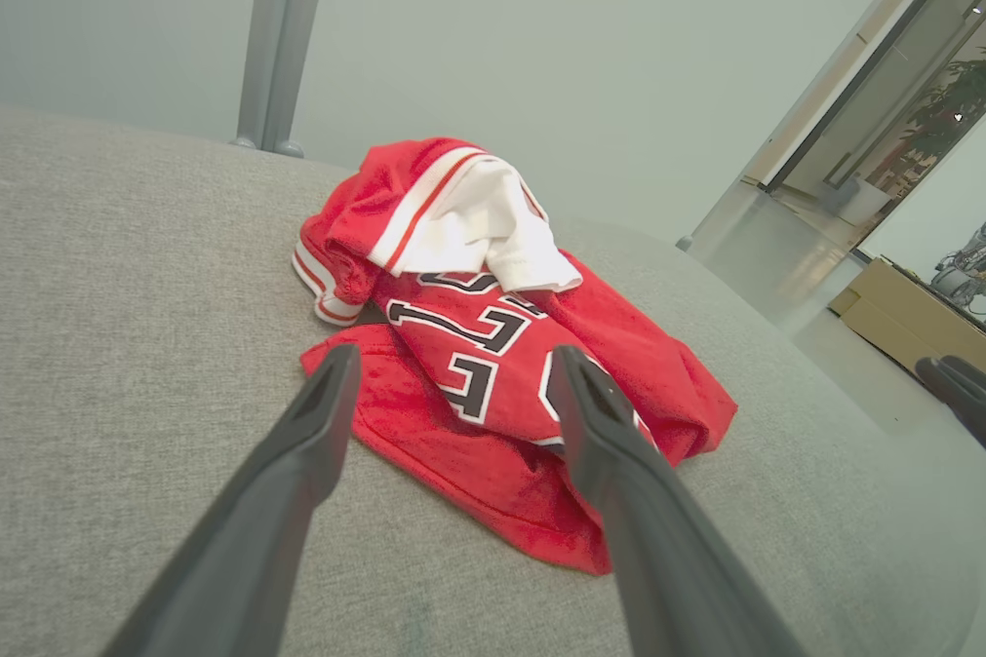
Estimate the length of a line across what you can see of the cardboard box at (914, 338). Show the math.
Physical size ≈ 30.1 cm
Opposite edges: (898, 361), (943, 299)
Size in the image = √((943 − 898)² + (361 − 299)²) = 77 px
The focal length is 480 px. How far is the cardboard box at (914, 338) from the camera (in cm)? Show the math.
Distance from the camera = focal length × physical size / size in the image = 480 × 30.1 / 77 = 187.6 cm
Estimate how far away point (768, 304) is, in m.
2.026
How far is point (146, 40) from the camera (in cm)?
53.6
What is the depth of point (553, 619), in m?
0.181
